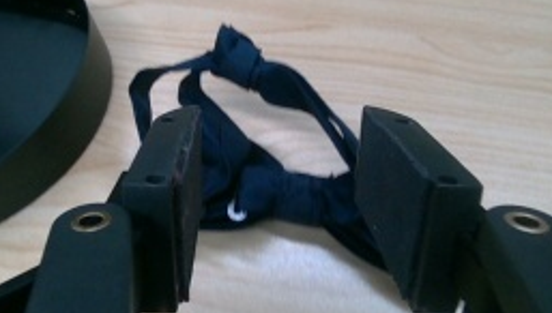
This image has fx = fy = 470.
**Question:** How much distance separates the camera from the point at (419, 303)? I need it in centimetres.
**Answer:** That's 8.4 cm.

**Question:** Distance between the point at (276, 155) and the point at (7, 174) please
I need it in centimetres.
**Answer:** Best guess: 10.4 cm.

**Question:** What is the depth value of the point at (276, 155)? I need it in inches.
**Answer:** The depth is 7.6 in.

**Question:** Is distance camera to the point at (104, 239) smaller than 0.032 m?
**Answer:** No.

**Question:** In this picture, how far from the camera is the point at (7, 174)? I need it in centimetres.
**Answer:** It's roughly 16.7 cm from the lens.

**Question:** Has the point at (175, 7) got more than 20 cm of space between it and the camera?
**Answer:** Yes.

